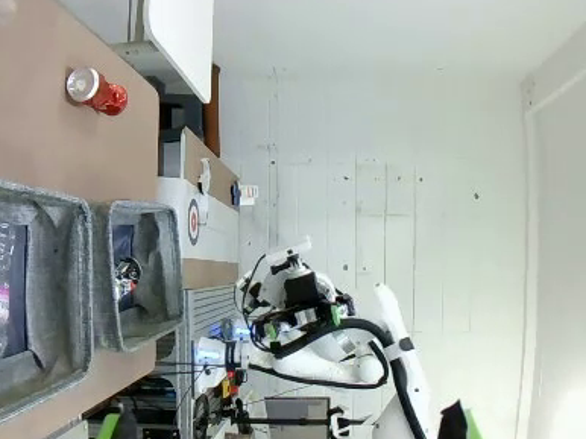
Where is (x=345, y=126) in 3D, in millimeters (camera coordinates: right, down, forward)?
(361, -637, 3740)

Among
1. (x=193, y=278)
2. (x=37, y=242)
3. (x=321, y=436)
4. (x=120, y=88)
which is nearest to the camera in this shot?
(x=37, y=242)

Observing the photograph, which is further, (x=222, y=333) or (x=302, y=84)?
(x=302, y=84)

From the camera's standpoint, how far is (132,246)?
0.973 metres

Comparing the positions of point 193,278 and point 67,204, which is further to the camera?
point 193,278

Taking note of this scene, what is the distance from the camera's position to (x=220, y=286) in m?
2.532

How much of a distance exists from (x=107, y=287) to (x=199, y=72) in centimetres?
96.9

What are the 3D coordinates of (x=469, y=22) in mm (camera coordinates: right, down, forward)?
(999, -1124, 2880)

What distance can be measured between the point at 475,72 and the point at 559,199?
105.7 centimetres

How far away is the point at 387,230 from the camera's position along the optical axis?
3.638 metres

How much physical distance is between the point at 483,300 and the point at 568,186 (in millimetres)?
977

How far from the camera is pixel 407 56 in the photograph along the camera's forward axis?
342.2 cm

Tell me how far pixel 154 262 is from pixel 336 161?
2827 millimetres

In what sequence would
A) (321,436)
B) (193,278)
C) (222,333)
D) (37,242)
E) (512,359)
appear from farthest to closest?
(512,359)
(321,436)
(222,333)
(193,278)
(37,242)

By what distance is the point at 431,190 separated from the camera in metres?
3.654

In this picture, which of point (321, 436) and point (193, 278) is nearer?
point (193, 278)

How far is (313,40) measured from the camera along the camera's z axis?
3.232 metres

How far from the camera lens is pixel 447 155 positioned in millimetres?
3678

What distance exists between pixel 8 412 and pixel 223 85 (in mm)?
3571

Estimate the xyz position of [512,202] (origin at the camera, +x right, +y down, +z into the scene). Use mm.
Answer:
(1515, -139, 3616)

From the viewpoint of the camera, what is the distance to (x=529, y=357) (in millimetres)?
3431

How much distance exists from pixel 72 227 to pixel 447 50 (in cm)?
311.3

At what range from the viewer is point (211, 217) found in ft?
7.992
